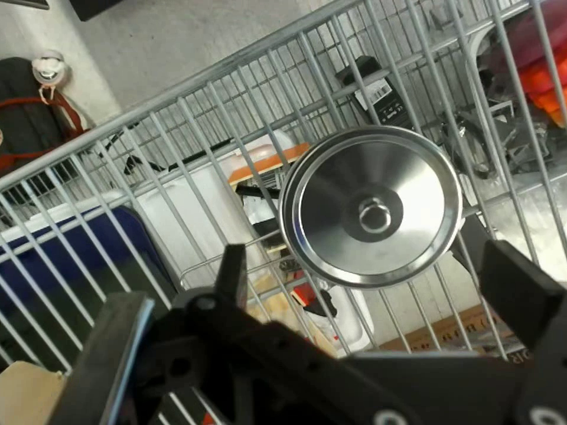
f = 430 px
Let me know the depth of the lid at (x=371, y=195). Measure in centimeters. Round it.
Approximately 26 centimeters.

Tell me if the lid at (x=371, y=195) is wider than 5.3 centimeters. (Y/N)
Y

